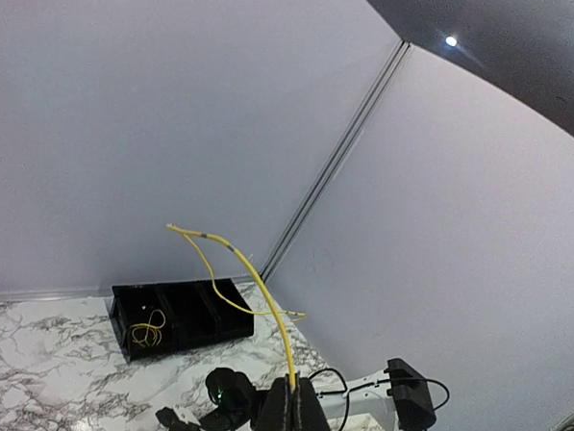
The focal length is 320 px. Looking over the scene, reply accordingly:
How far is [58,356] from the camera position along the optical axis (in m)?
0.527

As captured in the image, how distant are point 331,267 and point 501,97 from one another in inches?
28.30

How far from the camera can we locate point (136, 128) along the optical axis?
57.7cm

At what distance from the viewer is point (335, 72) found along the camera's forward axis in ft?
2.628

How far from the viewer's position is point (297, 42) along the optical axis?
26.58 inches

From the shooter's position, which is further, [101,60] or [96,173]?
[96,173]

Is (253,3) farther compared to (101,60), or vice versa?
(253,3)

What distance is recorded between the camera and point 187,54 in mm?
547

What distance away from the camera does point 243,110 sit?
71.1cm

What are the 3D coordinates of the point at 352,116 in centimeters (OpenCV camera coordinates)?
(20.0, -30.3, 95.4)

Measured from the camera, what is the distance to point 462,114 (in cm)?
76.0

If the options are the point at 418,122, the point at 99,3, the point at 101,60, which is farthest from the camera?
the point at 418,122

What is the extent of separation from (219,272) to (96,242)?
1.467ft

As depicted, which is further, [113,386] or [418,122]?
[418,122]

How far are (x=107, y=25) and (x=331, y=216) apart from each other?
81.9 centimetres

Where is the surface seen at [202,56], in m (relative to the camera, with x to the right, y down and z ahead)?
(-0.165, -0.311, 0.569)

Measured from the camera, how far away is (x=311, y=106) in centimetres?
82.9

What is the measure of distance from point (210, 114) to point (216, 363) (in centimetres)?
59.5

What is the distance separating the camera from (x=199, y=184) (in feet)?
2.508

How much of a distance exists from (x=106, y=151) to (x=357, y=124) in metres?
0.713

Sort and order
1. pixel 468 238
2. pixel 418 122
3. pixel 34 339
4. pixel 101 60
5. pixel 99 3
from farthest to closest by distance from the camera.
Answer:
pixel 418 122 → pixel 468 238 → pixel 34 339 → pixel 101 60 → pixel 99 3

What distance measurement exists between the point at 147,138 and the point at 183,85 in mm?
129

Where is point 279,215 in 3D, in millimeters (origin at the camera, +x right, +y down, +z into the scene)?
(-25, 2, 1042)
